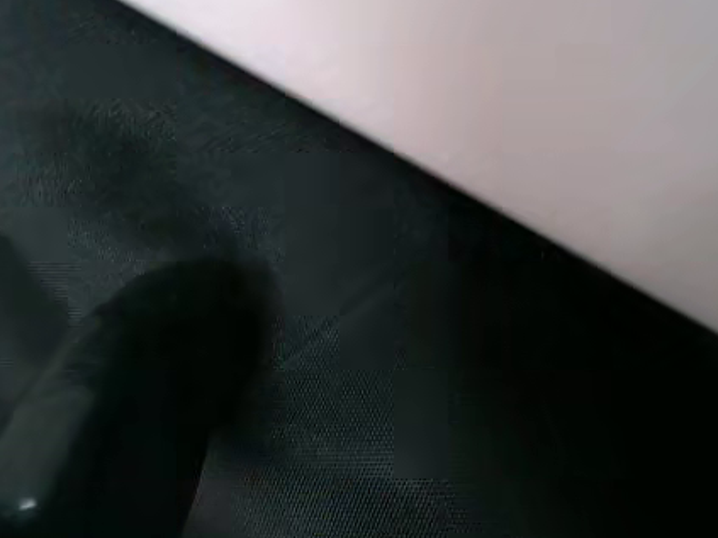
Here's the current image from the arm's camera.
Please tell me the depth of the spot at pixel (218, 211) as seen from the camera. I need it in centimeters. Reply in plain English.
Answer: The camera's distance to the spot at pixel (218, 211) comes out to 10.1 centimeters.
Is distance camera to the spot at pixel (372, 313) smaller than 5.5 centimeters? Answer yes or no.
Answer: No
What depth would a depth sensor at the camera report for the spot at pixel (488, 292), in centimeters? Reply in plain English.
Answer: The spot at pixel (488, 292) sits 9.0 centimeters from the camera.
